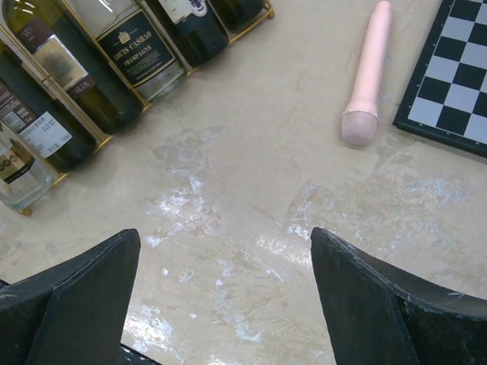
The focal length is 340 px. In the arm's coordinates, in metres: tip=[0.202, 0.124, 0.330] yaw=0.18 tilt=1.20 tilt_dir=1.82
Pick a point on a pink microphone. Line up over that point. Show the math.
Pink microphone: at (360, 114)
Going straight down, the gripper lands at: (267, 305)
Gap right in the picture ≈ 0.136 m
Gap up in the picture ≈ 0.228 m
Picture right, in the arm's axes = (cos(yaw), sin(yaw)) = (cos(0.18), sin(0.18)) = (0.984, 0.179)
Picture up, in the arm's axes = (-sin(yaw), cos(yaw)) = (-0.179, 0.984)
Move = gap right × picture right + gap up × picture up = 0.136 × (0.984, 0.179) + 0.228 × (-0.179, 0.984) = (0.093, 0.249) m
Target = tip + move = (0.202, 0.124) + (0.093, 0.249) = (0.295, 0.373) m
Length of the move = √(0.093² + 0.249²) = 0.266 m
Lined up before the move (within 0.02 m)? 0.266 ≥ 0.02, so no
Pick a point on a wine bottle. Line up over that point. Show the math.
Wine bottle: at (53, 37)
Going straight down, the gripper lands at: (267, 305)
Gap right in the picture ≈ -0.241 m
Gap up in the picture ≈ 0.312 m
Picture right, in the arm's axes = (cos(yaw), sin(yaw)) = (cos(0.18), sin(0.18)) = (0.984, 0.179)
Picture up, in the arm's axes = (-sin(yaw), cos(yaw)) = (-0.179, 0.984)
Move = gap right × picture right + gap up × picture up = -0.241 × (0.984, 0.179) + 0.312 × (-0.179, 0.984) = (-0.293, 0.264) m
Target = tip + move = (0.202, 0.124) + (-0.293, 0.264) = (-0.091, 0.388) m
Length of the move = √((-0.293)² + 0.264²) = 0.394 m
Lined up before the move (within 0.02 m)? 0.394 ≥ 0.02, so no
